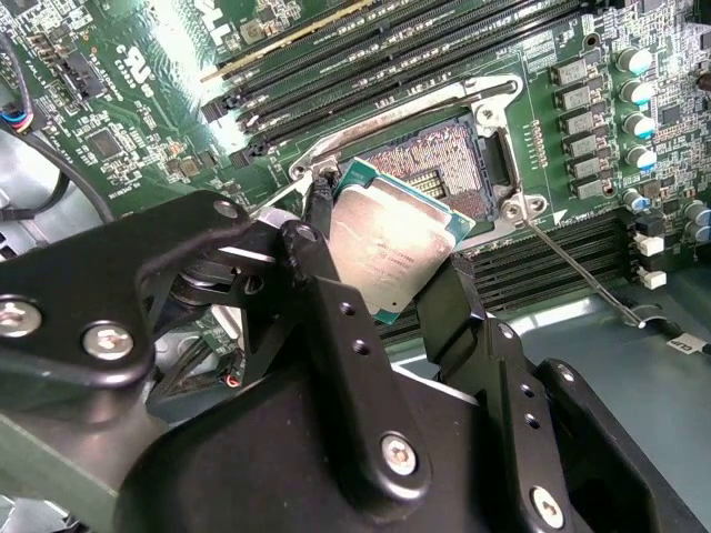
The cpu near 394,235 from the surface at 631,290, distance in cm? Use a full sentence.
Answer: Going straight from the cpu near 394,235 to the surface at 631,290 covers 15.1 cm.
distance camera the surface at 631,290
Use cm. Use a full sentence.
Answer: The surface at 631,290 sits 22.4 cm from the camera.
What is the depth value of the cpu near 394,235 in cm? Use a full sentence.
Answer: In this image, the depth of the cpu near 394,235 is roughly 14.8 cm.
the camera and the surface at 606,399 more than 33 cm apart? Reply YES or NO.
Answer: NO
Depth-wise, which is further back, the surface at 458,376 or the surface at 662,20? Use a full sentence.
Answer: Checking the surface at 458,376 against the surface at 662,20, the farther from the camera turns out to be the surface at 662,20.
